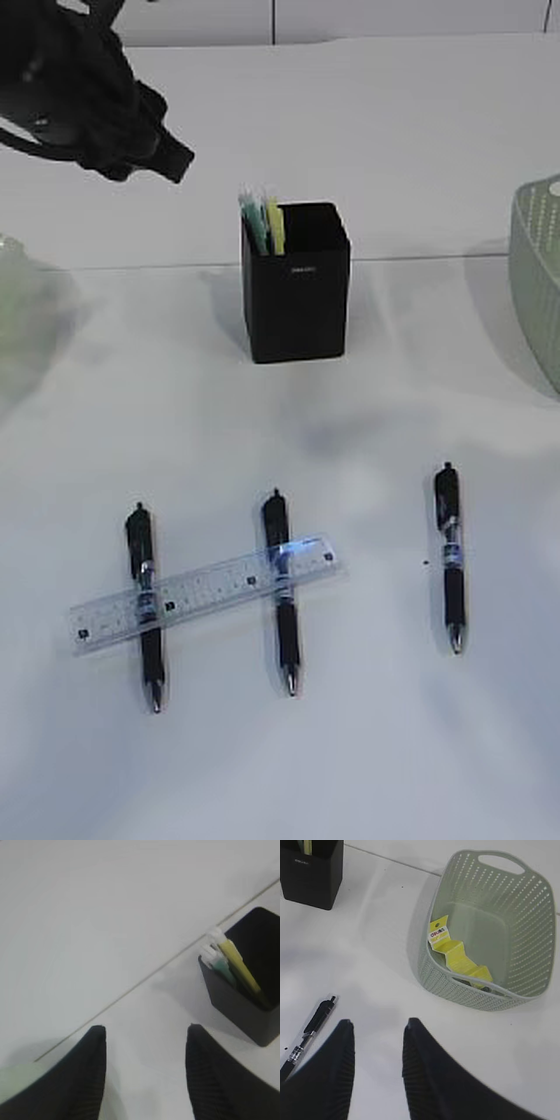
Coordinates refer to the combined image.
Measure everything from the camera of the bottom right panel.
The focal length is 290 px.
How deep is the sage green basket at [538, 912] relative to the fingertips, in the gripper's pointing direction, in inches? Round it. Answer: 12
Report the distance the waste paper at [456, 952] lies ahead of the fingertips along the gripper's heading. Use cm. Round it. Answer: 29
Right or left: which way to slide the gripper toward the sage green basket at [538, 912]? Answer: right
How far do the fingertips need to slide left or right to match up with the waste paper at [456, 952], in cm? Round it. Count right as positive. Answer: 12
